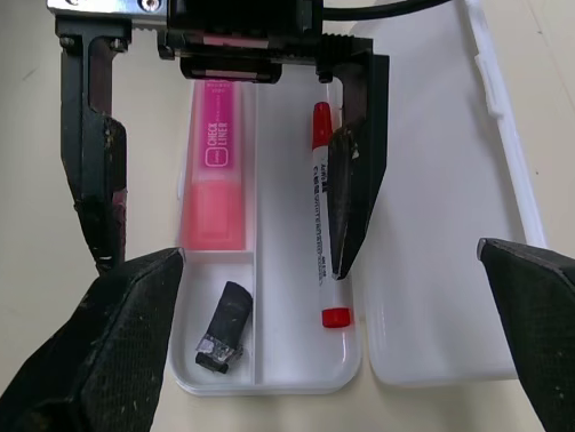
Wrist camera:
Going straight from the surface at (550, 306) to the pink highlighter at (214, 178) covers 175 millimetres.
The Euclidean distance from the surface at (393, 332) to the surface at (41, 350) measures 164 millimetres.
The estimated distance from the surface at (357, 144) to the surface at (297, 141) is 116 millimetres.
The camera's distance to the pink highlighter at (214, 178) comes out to 227 millimetres.
